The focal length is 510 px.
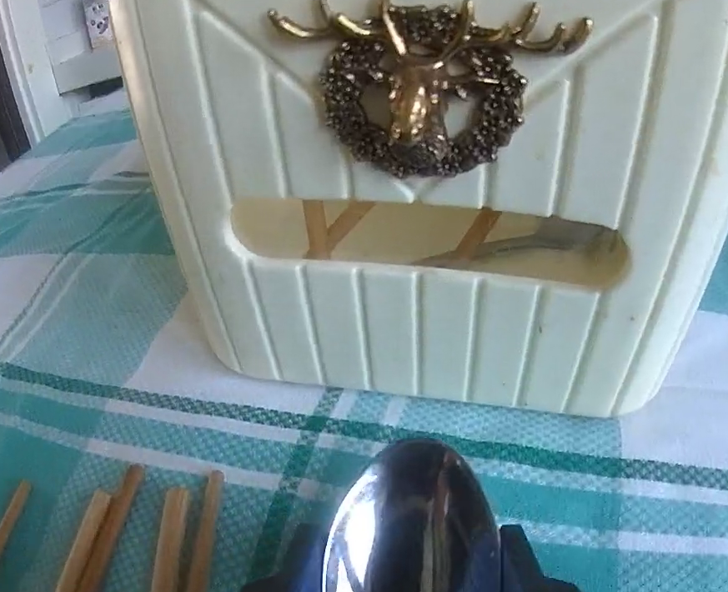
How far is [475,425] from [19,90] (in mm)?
800

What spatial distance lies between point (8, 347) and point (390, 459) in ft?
0.641

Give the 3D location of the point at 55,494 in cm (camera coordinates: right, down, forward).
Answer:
(-10.3, 5.9, 13.7)

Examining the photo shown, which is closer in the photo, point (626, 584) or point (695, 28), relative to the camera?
point (695, 28)

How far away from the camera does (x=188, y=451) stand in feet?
0.478

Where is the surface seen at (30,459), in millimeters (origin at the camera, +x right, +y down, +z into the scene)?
(-121, 51, 149)

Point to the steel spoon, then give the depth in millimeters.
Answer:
(410,590), 90 millimeters

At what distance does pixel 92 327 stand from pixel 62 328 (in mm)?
18

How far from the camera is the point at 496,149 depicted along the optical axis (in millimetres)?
97

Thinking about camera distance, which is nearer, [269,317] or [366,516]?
[366,516]

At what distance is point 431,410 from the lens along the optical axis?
0.493 feet

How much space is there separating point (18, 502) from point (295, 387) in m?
0.106

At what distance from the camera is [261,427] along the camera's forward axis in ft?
0.494

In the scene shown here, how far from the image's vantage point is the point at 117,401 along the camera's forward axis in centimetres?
16.5

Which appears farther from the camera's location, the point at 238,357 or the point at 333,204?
the point at 238,357

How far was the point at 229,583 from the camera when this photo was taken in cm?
11.1

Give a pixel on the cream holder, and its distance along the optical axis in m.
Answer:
(415, 199), 0.111 m

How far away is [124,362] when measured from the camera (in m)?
0.181

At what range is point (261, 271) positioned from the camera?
0.135 meters
